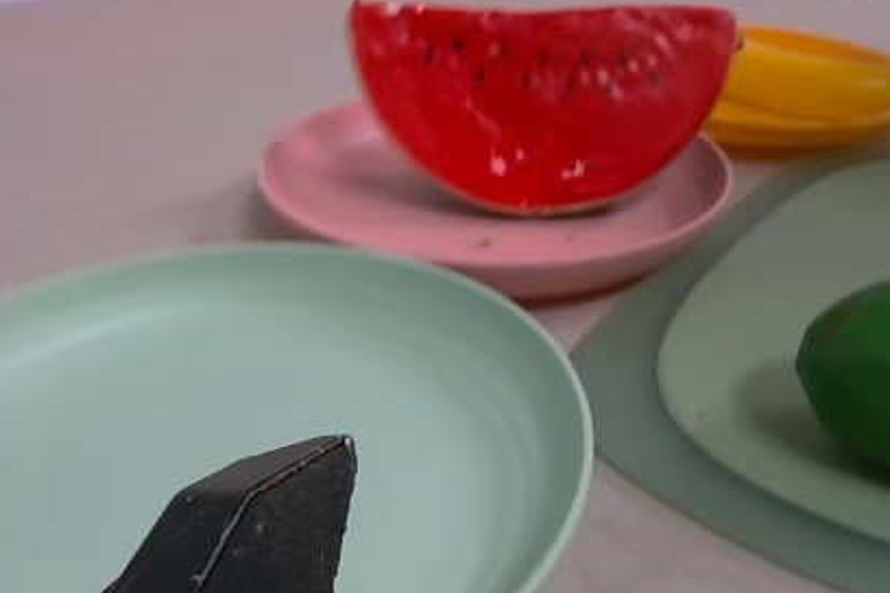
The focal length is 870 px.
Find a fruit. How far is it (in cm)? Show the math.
Location: (535, 112)
Opposite edges: (372, 106), (708, 113)
Size in the image = √((708 − 372)² + (113 − 106)²) = 336 px
Physical size ≈ 13.3 cm
Depth = focal length × physical size / size in the image = 870 × 13.3 / 336 = 34.4 cm
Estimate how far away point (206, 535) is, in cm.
7.0
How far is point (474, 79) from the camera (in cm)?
33.8
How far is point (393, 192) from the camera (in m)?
0.360
